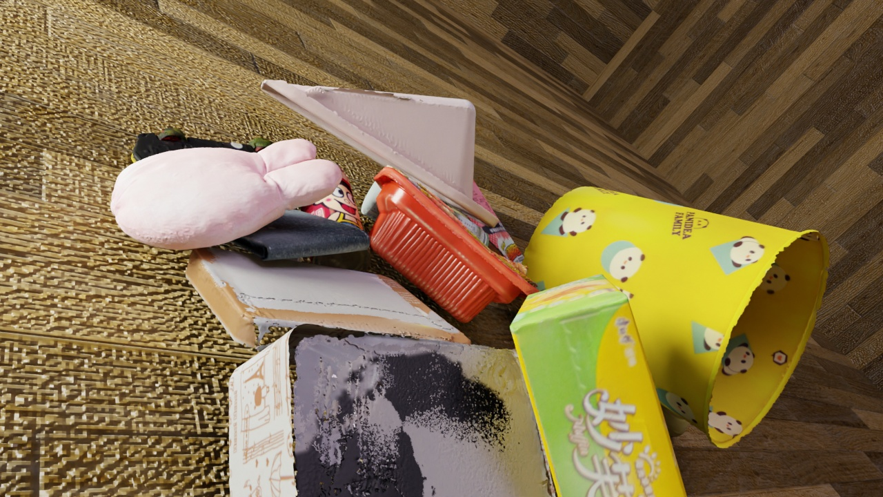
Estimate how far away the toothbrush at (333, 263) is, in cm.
49.2
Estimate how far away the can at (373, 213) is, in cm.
73.4
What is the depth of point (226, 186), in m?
0.440
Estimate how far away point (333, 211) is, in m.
0.583
